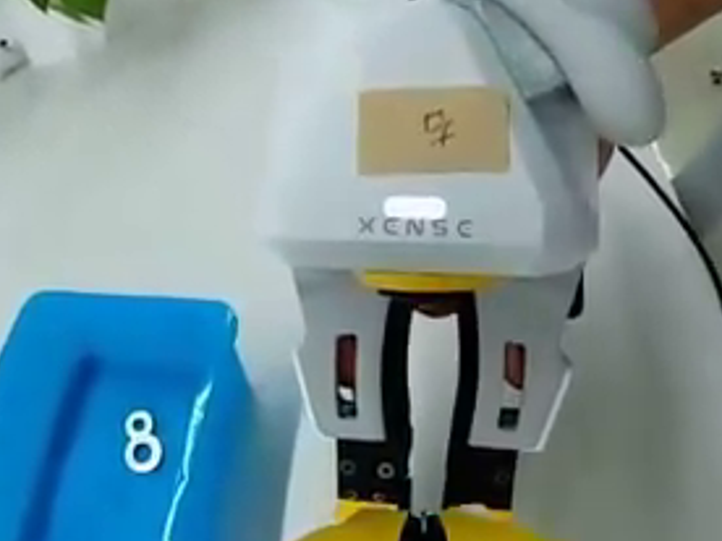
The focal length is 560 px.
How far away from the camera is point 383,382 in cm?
16.4

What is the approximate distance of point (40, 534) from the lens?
8.43 inches

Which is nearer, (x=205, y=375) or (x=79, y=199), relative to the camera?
(x=205, y=375)

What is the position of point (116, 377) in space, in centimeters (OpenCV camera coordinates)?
(-13.3, 5.7, 27.5)

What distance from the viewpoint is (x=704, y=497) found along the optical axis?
205 millimetres

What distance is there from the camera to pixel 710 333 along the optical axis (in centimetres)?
26.4

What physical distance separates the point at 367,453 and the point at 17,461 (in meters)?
0.183

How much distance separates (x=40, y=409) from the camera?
0.244 meters

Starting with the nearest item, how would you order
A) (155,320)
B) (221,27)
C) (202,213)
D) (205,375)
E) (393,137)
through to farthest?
1. (393,137)
2. (155,320)
3. (205,375)
4. (202,213)
5. (221,27)

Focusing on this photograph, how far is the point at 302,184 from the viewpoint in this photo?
0.096 m

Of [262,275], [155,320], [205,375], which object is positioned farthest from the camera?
[262,275]

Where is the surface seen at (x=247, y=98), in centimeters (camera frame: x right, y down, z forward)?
(-10.2, -15.0, 46.2)

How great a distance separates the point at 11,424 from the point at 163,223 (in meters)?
0.177

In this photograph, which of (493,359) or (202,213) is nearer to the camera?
(493,359)

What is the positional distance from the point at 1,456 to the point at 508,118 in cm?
25.7

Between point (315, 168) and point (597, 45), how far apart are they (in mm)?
54

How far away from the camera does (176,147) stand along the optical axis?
0.419 m

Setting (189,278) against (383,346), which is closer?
(383,346)

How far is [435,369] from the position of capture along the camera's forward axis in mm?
270

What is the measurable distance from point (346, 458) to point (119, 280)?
223 millimetres

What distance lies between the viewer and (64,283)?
0.329m

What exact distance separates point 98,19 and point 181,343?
431 millimetres

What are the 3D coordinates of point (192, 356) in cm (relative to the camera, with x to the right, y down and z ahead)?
(-8.3, 4.2, 25.9)
